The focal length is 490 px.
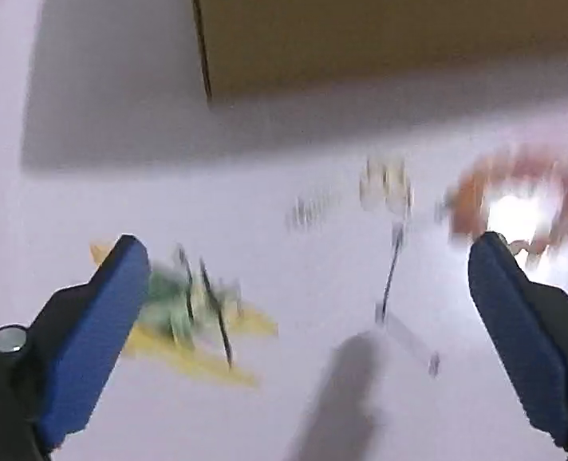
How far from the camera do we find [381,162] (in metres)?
0.174

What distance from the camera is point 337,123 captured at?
18.0cm

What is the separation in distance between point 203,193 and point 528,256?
11.7 cm

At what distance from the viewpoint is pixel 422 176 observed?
0.172 meters

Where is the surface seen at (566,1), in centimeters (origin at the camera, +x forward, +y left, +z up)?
(15.8, -11.5, 8.7)

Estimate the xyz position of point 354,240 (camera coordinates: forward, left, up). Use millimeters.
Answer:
(163, -23, -4)

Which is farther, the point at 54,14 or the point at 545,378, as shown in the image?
the point at 54,14

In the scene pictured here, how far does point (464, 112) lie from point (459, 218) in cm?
4.7

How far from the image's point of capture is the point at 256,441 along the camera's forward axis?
0.456 feet

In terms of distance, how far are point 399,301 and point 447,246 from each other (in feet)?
0.088

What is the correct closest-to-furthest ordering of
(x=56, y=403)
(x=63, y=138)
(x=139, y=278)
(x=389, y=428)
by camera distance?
1. (x=56, y=403)
2. (x=139, y=278)
3. (x=389, y=428)
4. (x=63, y=138)

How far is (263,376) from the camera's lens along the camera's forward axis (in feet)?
0.480

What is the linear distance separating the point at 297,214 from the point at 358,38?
65mm

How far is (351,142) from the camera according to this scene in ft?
0.579

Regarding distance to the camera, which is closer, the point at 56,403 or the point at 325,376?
the point at 56,403

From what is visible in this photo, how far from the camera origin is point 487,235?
0.356 ft

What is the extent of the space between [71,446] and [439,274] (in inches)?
5.18

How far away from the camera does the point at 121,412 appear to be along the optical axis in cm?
13.9

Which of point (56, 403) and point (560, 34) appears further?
point (560, 34)

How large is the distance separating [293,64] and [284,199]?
48mm

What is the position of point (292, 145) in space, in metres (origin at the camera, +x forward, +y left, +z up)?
(0.175, -0.003, 0.031)

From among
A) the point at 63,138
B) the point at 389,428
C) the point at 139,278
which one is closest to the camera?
the point at 139,278

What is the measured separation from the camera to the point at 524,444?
138 millimetres
